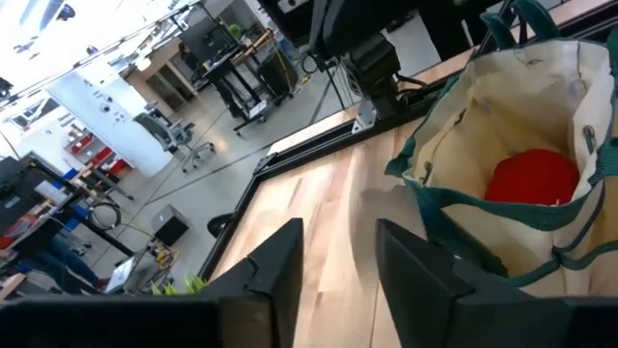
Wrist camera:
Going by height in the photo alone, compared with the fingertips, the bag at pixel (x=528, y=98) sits higher.
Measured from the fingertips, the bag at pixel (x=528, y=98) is 30 centimeters away.
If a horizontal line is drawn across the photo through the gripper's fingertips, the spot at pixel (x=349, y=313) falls below it.
